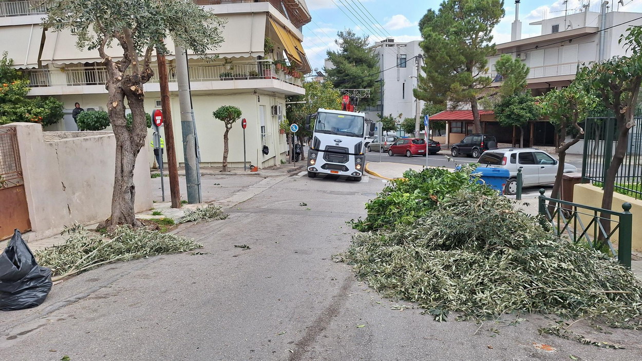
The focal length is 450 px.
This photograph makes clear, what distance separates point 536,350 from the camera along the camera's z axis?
4.16m

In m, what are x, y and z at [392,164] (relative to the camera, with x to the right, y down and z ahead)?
(4.43, -0.98, 27.64)

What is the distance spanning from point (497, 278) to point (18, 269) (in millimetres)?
5637

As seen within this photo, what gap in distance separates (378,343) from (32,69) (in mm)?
24389

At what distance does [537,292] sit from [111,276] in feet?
18.7

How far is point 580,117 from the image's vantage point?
980 centimetres

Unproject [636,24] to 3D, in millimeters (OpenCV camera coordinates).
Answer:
(21321, -10565, 30250)

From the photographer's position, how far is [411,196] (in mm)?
8578

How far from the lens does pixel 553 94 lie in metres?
10.0

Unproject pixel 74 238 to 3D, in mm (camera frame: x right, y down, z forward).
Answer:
(-4209, 981, 7625)

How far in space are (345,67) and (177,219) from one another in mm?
50430

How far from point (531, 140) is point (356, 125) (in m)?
20.3

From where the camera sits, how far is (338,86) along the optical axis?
6003cm

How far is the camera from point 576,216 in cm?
716

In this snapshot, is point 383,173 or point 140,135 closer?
point 140,135

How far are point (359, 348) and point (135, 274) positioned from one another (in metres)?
3.82

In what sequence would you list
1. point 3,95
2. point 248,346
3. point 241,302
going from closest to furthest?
point 248,346
point 241,302
point 3,95

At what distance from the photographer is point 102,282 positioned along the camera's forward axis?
20.3 feet

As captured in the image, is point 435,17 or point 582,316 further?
point 435,17

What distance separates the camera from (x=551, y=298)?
504 cm

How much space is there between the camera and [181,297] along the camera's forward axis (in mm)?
5574

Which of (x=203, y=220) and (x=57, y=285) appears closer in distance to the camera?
(x=57, y=285)

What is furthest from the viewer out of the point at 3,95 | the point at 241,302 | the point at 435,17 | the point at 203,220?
the point at 435,17
